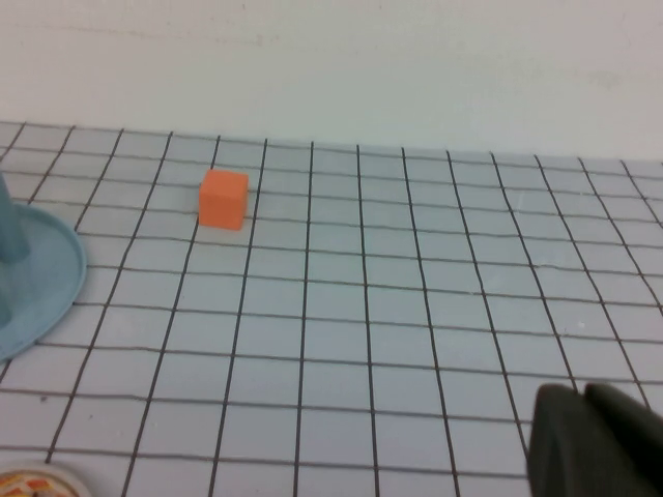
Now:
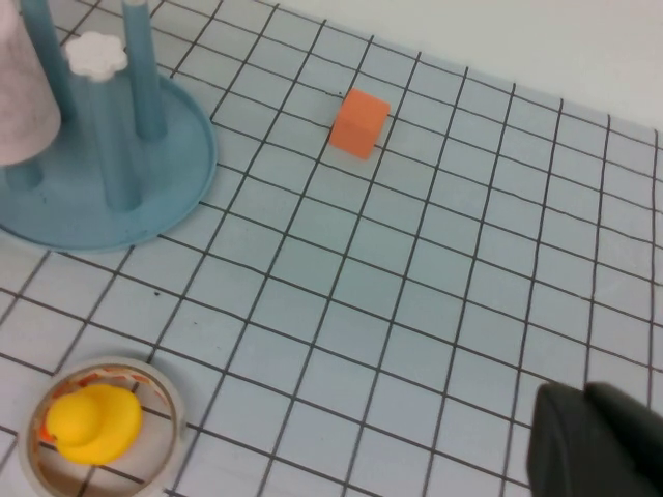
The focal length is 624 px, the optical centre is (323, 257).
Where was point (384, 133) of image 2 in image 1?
[251, 205]
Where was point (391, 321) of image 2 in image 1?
[300, 359]
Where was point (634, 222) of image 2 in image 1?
[497, 223]
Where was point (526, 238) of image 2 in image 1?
[408, 258]
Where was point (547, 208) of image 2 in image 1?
[418, 231]
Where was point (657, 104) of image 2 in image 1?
[482, 128]
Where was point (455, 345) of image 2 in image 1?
[370, 364]
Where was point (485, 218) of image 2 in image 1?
[365, 252]
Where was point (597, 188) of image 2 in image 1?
[456, 206]
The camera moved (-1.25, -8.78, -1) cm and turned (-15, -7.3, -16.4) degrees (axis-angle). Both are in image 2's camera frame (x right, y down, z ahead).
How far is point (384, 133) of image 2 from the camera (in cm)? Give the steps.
In image 1: (251, 205)
Lens distortion: small
Without the rotation = (251, 205) rotated by (15, 7.3, 16.4) degrees = (371, 27)
Shift in y = 27 - 133 = -106 px
Pixels from centre = 27 - 257 = -230 px
Depth = (focal length * move down - pixels from centre * move ahead) / shift = (624 * (-8.78) - (-230) * (-1)) / (-106) = (-5478.72 - 230) / (-106) = -5708.72 / (-106) = 53.9 cm
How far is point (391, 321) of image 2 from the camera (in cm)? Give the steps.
In image 1: (300, 359)
Lens distortion: small
Without the rotation = (300, 359) rotated by (15, 7.3, 16.4) degrees = (374, 197)
Shift in y = 197 - 321 = -124 px
Pixels from centre = 197 - 257 = -60 px
Depth = (focal length * move down - pixels from centre * move ahead) / shift = (624 * (-8.78) - (-60) * (-1)) / (-124) = (-5478.72 - 60) / (-124) = -5538.72 / (-124) = 44.7 cm
